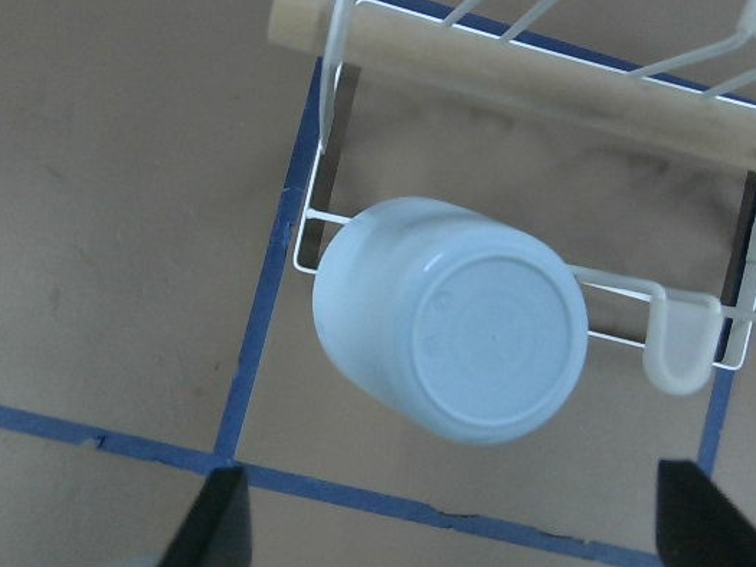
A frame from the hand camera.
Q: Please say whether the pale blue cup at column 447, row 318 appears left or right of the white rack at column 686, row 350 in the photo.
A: left
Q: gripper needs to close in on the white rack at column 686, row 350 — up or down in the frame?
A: up
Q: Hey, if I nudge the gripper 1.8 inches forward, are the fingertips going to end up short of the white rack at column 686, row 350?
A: nope
